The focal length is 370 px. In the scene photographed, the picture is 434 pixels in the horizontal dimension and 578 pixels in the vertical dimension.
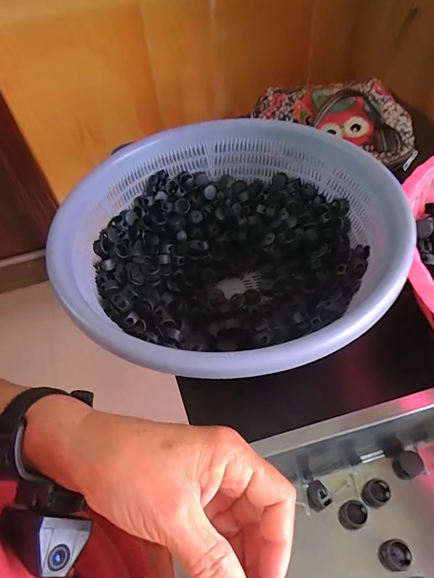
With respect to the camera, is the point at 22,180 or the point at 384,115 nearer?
the point at 384,115

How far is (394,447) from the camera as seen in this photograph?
0.920 feet

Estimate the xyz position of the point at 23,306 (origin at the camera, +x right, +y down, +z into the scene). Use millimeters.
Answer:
(-687, 64, 1321)

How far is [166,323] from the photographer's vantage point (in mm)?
312

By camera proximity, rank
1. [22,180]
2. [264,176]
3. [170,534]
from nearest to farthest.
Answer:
[170,534] → [264,176] → [22,180]

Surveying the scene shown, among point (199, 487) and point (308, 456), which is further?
point (308, 456)

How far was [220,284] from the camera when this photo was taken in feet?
1.298

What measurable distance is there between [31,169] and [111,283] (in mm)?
983

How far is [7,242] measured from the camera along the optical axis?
51.24 inches

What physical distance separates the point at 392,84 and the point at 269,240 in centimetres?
61.1

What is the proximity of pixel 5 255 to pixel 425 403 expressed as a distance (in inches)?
55.14

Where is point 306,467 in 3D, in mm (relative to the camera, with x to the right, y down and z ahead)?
(66, 132, 273)

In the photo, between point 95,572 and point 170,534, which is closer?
point 170,534

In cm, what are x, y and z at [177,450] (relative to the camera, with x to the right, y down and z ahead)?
(-2.0, 8.2, 18.9)

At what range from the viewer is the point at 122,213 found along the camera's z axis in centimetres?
37.3

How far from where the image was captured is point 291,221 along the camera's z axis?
0.396m

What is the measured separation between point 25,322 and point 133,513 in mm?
1331

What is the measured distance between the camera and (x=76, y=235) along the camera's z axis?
0.326 meters

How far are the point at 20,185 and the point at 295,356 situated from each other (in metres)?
1.212

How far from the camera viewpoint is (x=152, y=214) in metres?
0.390

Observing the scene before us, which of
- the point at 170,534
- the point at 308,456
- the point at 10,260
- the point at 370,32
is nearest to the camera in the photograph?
the point at 170,534

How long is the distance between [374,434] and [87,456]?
0.668ft

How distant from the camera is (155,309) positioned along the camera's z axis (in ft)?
1.069
